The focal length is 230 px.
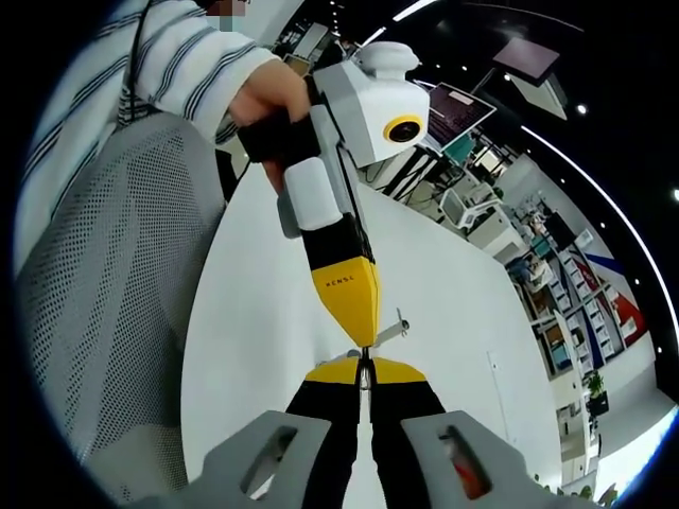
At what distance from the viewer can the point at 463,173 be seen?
3.61 meters

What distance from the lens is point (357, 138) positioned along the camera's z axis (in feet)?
0.43

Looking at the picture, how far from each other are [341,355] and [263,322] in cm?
9.9

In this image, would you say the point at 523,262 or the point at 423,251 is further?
the point at 523,262

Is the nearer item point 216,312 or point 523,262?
point 216,312

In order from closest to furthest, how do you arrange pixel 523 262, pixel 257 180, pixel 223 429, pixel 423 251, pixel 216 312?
1. pixel 223 429
2. pixel 216 312
3. pixel 257 180
4. pixel 423 251
5. pixel 523 262

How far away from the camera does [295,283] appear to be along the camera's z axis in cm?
28.4

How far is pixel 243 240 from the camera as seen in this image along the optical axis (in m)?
0.28

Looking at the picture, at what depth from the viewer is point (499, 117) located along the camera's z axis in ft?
4.14

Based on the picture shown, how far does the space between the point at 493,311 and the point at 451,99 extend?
2.385ft

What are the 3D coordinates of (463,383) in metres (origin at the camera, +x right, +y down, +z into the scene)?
(0.201, 0.228, 0.334)

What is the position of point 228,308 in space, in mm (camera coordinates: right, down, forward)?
(-136, 53, 213)

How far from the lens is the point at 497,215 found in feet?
9.70

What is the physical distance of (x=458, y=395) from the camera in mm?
311

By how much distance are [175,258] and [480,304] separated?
67.5 centimetres

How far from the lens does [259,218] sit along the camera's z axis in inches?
12.32

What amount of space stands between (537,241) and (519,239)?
1.303 feet
